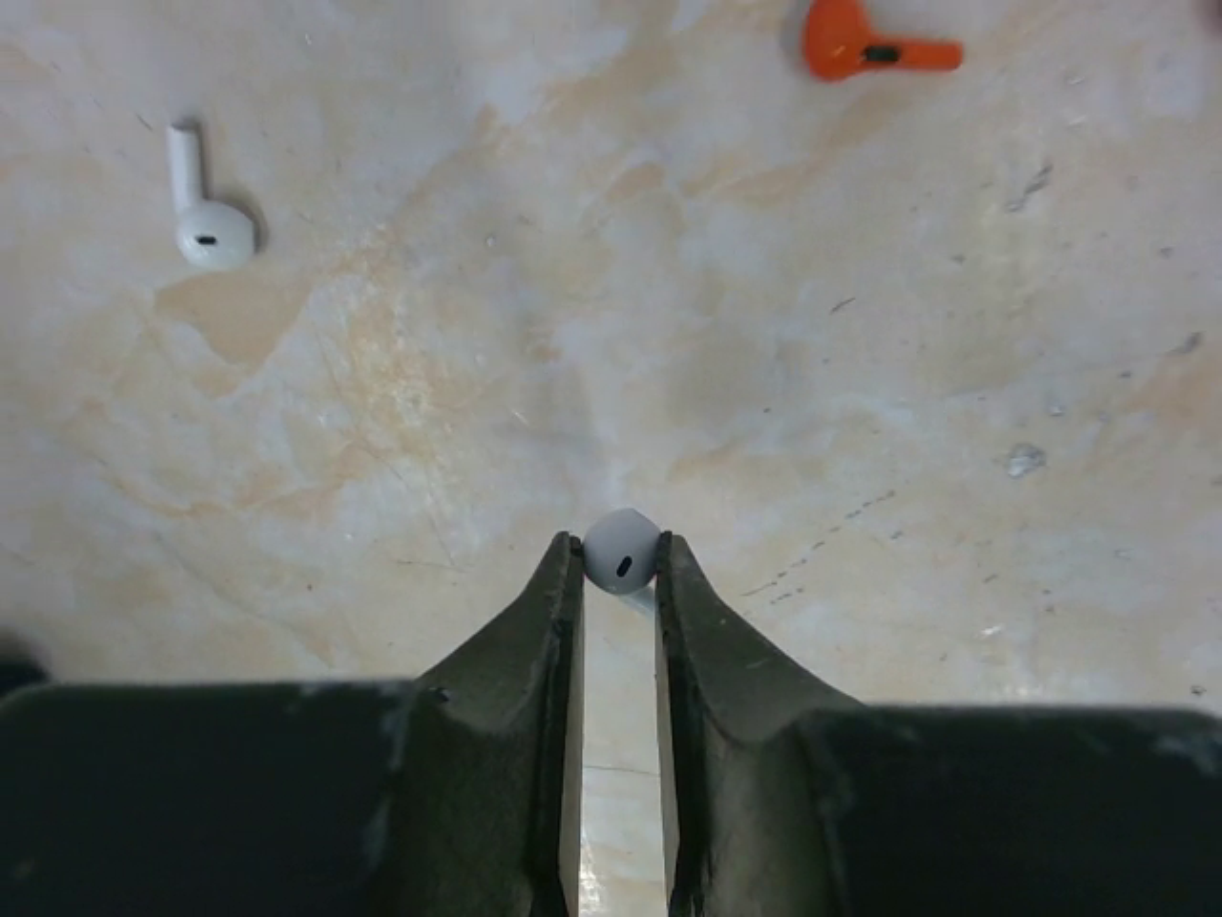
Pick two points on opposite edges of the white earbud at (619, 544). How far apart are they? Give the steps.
Physical span ≈ 1.6 cm
Edges: (613, 592), (625, 509)
Span in the image = √((625 - 613)² + (592 - 509)²) = 84 px
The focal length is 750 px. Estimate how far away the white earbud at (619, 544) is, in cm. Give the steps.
Depth = focal length × physical span / span in the image = 750 × 1.6 / 84 = 14.3 cm
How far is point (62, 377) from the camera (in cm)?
19.8
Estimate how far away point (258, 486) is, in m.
0.21
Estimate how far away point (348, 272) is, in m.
0.18
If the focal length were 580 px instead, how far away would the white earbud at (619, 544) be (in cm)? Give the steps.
Depth = focal length × physical span / span in the image = 580 × 1.6 / 84 = 11.0 cm
